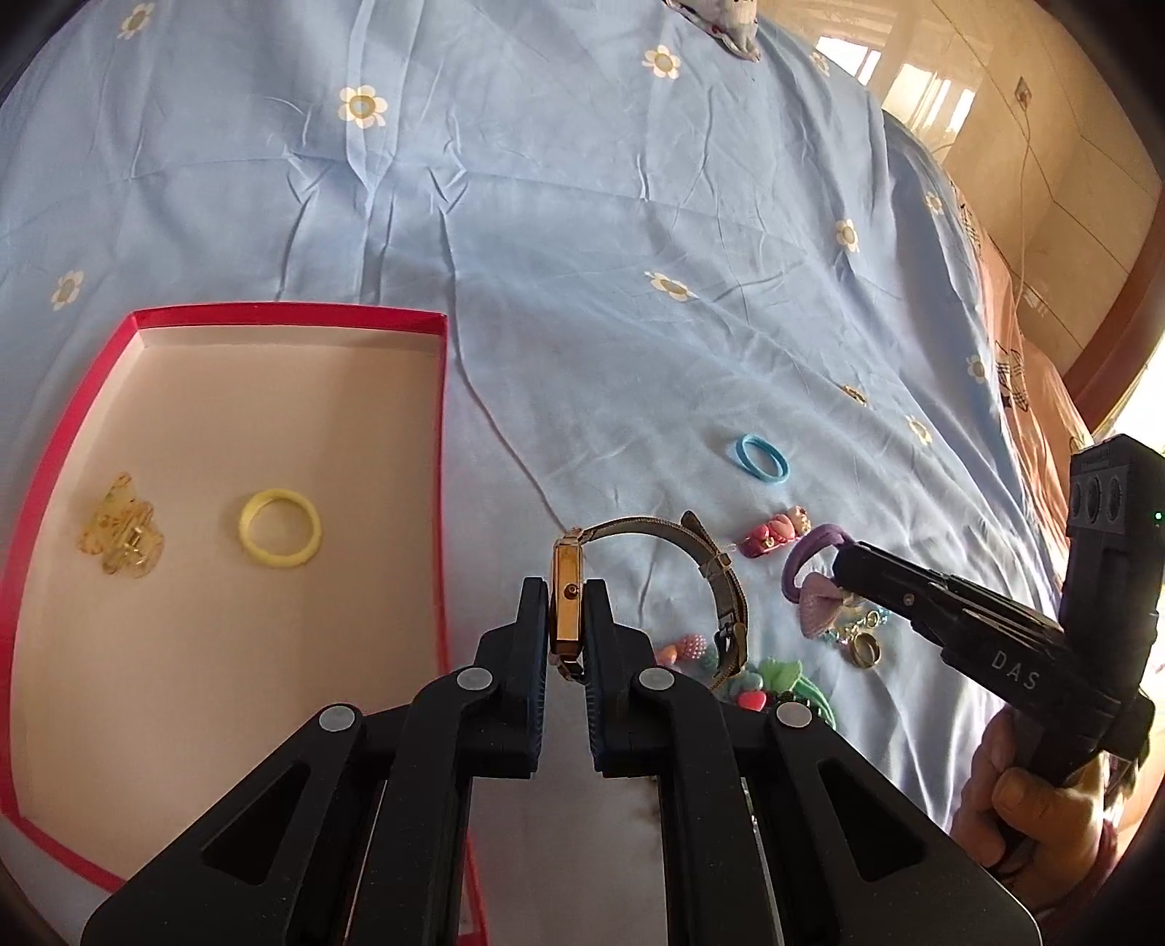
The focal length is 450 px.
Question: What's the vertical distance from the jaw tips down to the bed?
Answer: The drop is 2.2 inches.

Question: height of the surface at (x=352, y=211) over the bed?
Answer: Its height is 1.7 inches.

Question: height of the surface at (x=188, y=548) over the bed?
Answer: Its height is 0.6 inches.

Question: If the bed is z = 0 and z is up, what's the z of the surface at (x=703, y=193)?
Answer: Its height is 3.6 inches.

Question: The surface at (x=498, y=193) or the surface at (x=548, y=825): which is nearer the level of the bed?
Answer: The surface at (x=548, y=825) is lower.

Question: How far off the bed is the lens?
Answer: It's 7.0 inches up.

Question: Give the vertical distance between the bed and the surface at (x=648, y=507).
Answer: Its height is 0.0 inches.

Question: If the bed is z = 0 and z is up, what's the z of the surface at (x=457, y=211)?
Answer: It's 1.5 inches up.

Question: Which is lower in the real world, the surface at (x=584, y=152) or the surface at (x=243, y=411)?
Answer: The surface at (x=243, y=411) is lower.

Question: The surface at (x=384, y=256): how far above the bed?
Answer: It's 0.8 inches up.

